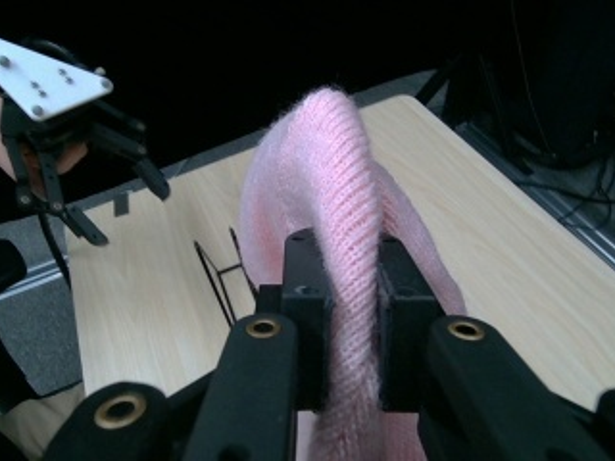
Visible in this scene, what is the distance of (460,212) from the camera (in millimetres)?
564

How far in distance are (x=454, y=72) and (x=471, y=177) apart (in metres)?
1.065

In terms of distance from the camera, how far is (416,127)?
2.220ft

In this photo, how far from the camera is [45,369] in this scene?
1.130 metres

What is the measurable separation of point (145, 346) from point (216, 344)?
0.083 meters

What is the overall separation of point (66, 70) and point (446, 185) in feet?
1.575

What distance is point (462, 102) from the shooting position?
160.5 centimetres

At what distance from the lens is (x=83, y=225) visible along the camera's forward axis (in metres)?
0.330

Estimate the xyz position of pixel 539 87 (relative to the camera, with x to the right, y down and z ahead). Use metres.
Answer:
(0.772, -0.478, 1.403)

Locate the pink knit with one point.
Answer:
(327, 164)

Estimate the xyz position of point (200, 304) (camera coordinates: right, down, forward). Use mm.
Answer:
(-129, 89, 502)

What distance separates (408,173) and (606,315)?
0.294 metres

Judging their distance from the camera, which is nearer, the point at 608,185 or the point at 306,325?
the point at 306,325

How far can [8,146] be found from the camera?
1.015ft

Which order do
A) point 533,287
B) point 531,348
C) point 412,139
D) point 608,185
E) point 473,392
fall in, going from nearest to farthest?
point 473,392
point 531,348
point 533,287
point 412,139
point 608,185

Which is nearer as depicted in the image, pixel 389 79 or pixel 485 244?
pixel 485 244

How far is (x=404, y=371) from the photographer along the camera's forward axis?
0.077m

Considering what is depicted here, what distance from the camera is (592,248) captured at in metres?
1.314
